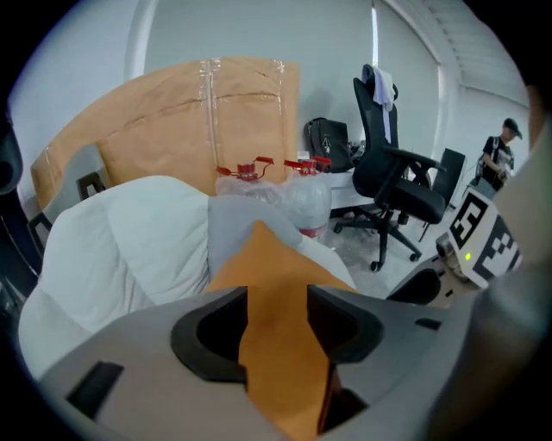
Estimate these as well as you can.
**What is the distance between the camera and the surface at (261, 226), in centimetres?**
Its depth is about 29.1 centimetres.

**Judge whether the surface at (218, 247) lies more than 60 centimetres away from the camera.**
no

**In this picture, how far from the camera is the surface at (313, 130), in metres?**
Maybe 0.752 metres.

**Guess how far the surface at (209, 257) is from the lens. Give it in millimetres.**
Depth: 281 millimetres.

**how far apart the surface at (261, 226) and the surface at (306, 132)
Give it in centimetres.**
I get 84.8 centimetres.

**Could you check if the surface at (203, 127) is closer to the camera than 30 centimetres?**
no

